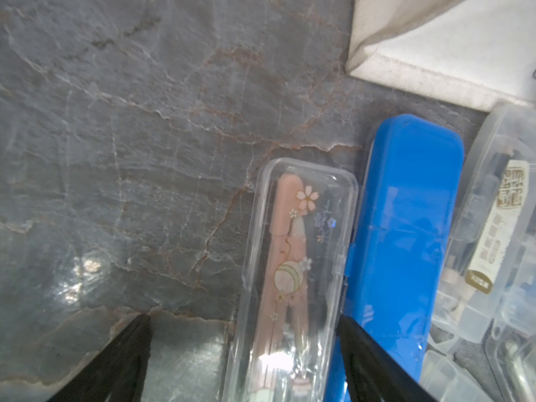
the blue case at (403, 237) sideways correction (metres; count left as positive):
-0.076
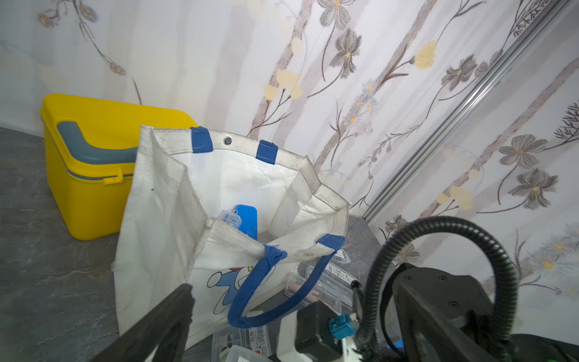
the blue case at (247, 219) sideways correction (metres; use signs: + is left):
0.093
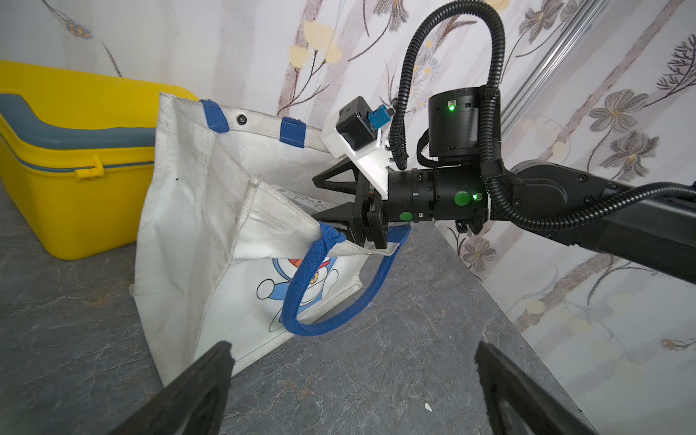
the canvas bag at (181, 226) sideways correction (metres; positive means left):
0.165
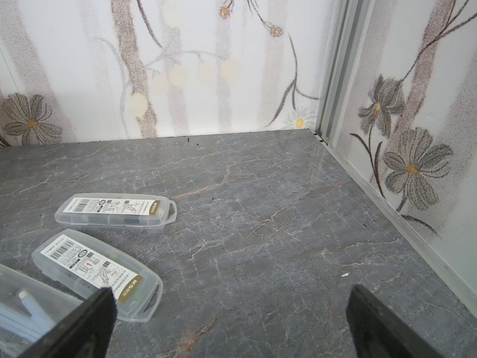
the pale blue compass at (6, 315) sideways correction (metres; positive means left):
0.185
